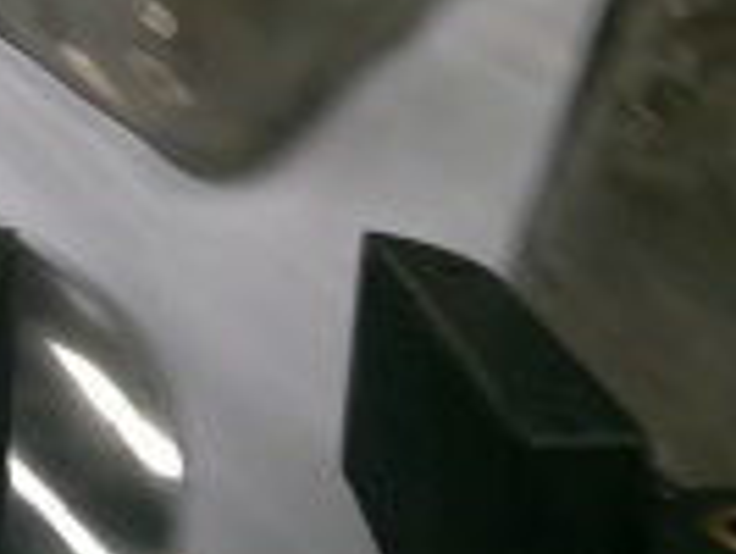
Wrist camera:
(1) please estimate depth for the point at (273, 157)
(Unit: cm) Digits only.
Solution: 15.8
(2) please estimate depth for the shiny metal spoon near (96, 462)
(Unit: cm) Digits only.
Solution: 13.6
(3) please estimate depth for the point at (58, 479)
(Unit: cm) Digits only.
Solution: 13.5
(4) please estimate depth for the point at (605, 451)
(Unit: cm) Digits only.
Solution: 7.5
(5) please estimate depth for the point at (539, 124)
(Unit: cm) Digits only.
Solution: 16.4
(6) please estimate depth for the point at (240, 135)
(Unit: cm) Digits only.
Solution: 14.9
